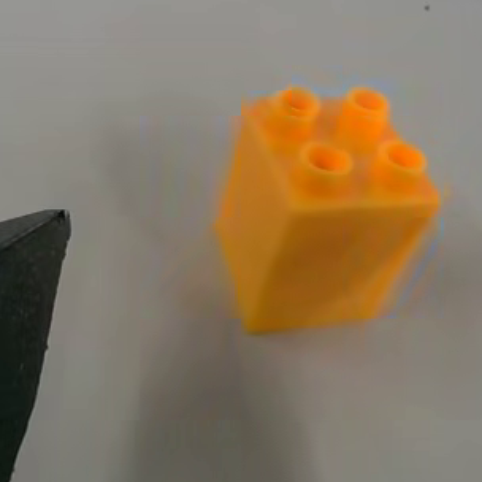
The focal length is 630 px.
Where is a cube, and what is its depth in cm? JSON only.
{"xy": [328, 210], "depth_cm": 11.0}
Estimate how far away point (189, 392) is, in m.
0.113
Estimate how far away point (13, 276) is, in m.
0.077
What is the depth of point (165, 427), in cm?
10.7
